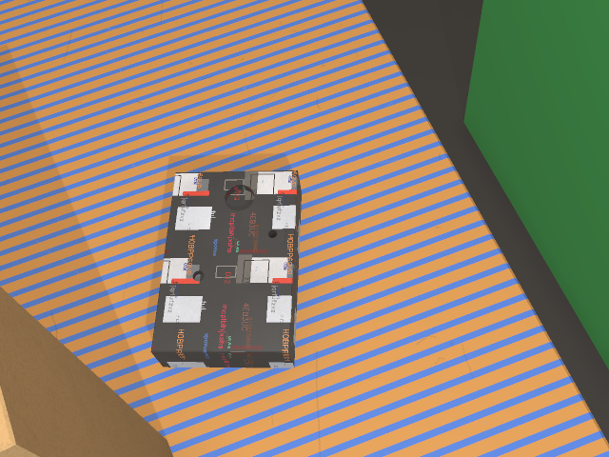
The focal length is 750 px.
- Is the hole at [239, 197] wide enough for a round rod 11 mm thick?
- yes
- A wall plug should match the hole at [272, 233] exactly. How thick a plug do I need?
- 6 mm
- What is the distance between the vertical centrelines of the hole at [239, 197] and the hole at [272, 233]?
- 34 mm
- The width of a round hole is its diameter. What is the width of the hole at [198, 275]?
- 7 mm
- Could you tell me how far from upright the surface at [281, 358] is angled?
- 0 degrees
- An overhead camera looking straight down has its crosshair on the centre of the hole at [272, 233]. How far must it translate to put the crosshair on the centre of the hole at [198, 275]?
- 51 mm
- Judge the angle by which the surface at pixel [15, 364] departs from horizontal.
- 90 degrees
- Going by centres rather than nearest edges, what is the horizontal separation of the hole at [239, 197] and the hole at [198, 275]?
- 57 mm
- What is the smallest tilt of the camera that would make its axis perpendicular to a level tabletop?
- 29 degrees
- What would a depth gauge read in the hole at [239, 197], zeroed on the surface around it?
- 6 mm
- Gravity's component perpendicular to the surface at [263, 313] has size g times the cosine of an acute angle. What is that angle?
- 0 degrees
